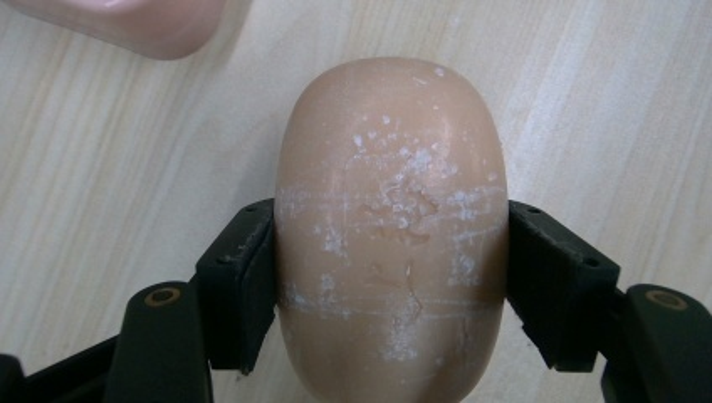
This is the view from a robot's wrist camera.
### Report the depth value at the tan oval soap bar near <390, 227>. Use inches.
Around 2.9 inches.

### Report the depth value at the spot at pixel <182, 175>. Use inches.
Around 5.3 inches.

### Report the depth value at the spot at pixel <652, 229>. Use inches.
Around 5.4 inches.

### Report the depth value at the spot at pixel <202, 296>. Use inches.
Around 2.7 inches.

### Report the depth value at the spot at pixel <513, 163>. Use inches.
Around 5.3 inches.

### Report the depth value at the spot at pixel <403, 293>. Use inches.
Around 2.9 inches.

### please estimate depth for the spot at pixel <385, 212>
Use inches.
Around 2.9 inches.

### Say the depth of the spot at pixel <701, 220>. Use inches.
Around 5.4 inches.

